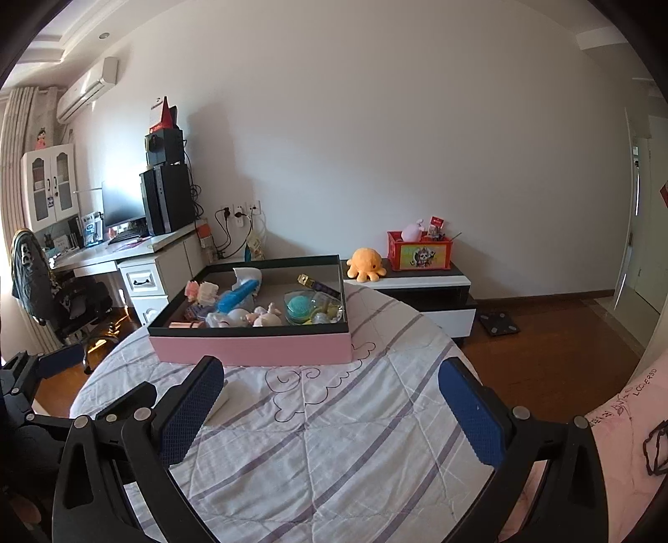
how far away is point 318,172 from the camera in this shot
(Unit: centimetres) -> Roughly 131cm
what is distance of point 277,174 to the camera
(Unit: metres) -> Roughly 1.32m
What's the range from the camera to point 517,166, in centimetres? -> Roughly 119cm
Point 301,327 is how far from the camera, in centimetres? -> Roughly 29cm
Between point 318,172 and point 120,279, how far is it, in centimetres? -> Roughly 191cm
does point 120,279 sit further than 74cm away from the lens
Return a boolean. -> True
